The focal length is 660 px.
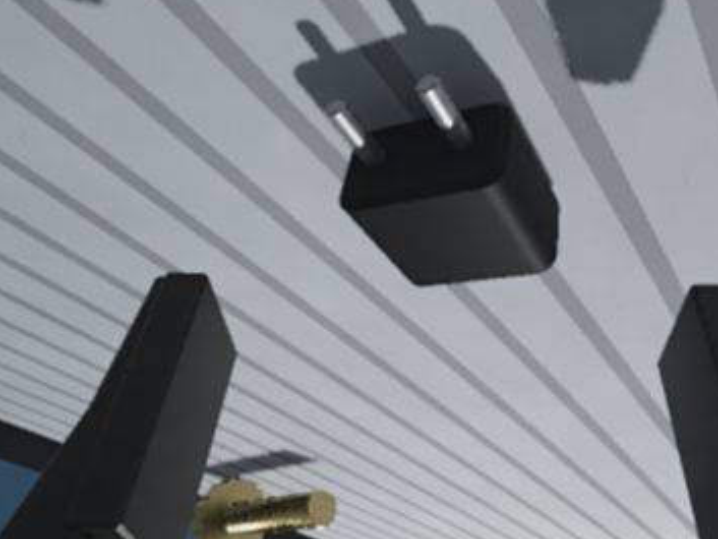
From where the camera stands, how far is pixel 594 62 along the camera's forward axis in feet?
0.36

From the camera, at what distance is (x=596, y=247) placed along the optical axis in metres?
0.16

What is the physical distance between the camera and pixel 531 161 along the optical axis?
12.8cm

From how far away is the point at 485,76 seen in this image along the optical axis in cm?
12.0

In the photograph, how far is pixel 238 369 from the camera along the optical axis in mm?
288

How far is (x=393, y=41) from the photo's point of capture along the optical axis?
118 millimetres

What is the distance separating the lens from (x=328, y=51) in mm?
124

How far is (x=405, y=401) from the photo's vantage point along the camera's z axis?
0.935 ft
